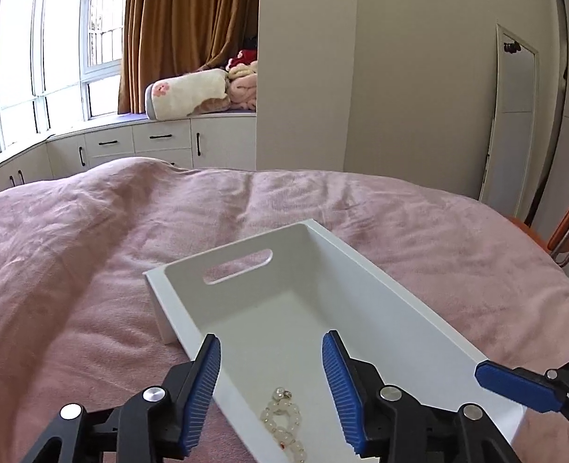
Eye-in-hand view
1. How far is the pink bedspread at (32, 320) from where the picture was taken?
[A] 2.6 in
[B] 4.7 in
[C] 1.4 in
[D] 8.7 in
D
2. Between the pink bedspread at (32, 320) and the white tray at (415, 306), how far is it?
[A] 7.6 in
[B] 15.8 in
B
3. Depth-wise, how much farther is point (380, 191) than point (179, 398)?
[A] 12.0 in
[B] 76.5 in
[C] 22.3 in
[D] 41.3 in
C
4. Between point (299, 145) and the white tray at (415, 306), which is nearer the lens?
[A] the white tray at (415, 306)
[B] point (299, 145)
A
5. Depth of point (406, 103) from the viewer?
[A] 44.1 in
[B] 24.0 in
A
